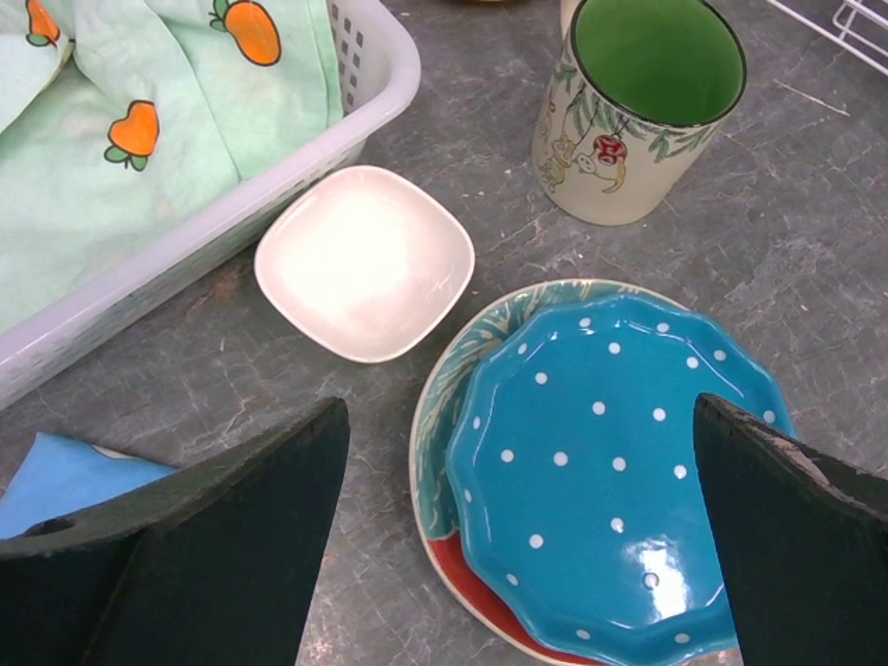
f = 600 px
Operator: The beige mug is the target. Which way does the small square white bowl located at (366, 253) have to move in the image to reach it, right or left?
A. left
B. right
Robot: B
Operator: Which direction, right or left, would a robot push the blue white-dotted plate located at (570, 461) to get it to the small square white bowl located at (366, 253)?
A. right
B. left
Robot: B
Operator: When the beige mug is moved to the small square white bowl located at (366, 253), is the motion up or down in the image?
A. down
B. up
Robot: A
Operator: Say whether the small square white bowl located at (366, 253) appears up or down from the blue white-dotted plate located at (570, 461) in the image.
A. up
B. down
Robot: A
